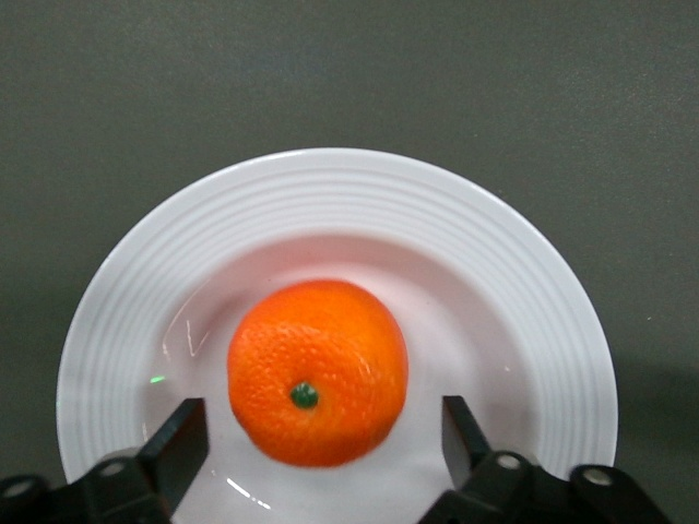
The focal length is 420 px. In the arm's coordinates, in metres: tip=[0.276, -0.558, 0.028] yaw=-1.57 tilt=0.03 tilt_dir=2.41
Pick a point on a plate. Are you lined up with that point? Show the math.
Plate: pixel (496, 317)
Where the gripper would land: (326, 426)
Gap right in the image ≈ 0.068 m
Gap up in the image ≈ 0.040 m
Image right, in the arm's axes = (cos(yaw), sin(yaw)) = (cos(-1.57), sin(-1.57)) = (0.001, -1.000)
Image up, in the arm's axes = (-sin(yaw), cos(yaw)) = (1.000, 0.001)
Move = gap right · image right + gap up · image up = 0.068 · (0.001, -1.000) + 0.040 · (1.000, 0.001) = (0.040, -0.068) m
New position = tip + move = (0.276, -0.558) + (0.040, -0.068) = (0.316, -0.626) m
Distance to move = √(0.040² + (-0.068)²) = 0.079 m
Lined up (within 0.02 m)? 0.079 ≥ 0.02, so no
